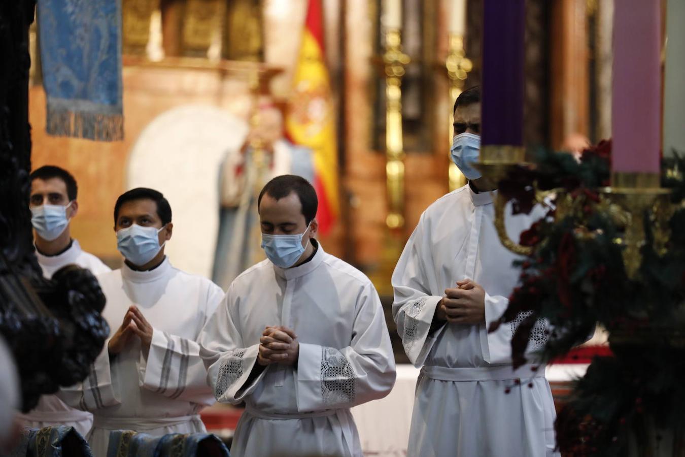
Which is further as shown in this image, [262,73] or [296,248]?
[262,73]

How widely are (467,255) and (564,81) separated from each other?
11457 mm

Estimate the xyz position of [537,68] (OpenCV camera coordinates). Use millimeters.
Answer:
(2192, -1799, 20355)

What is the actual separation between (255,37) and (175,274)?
9985 mm

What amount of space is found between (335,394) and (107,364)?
4.81ft

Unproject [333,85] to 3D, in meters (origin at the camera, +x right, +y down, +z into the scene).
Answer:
(-0.10, -1.54, 19.55)

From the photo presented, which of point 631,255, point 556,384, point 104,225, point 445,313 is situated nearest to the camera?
point 631,255

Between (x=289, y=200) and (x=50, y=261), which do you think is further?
(x=50, y=261)

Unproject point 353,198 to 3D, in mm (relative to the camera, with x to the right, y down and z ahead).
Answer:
(117, -319, 19438)

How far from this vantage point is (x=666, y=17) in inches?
275

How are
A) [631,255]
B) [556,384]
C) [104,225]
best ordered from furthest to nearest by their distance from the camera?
[104,225] > [556,384] > [631,255]

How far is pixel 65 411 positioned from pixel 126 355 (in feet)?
4.13

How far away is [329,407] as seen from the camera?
8.14 metres

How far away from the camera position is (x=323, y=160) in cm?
1930

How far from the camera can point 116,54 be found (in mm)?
9473

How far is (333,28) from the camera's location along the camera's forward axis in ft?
64.2

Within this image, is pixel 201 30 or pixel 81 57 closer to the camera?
pixel 81 57

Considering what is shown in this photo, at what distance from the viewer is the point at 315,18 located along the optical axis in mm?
19493

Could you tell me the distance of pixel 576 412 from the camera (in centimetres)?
480

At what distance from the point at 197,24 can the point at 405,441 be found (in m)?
9.26

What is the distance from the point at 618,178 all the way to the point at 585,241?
196 mm

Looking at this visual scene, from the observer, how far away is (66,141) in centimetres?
1852

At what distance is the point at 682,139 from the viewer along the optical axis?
23.1 feet
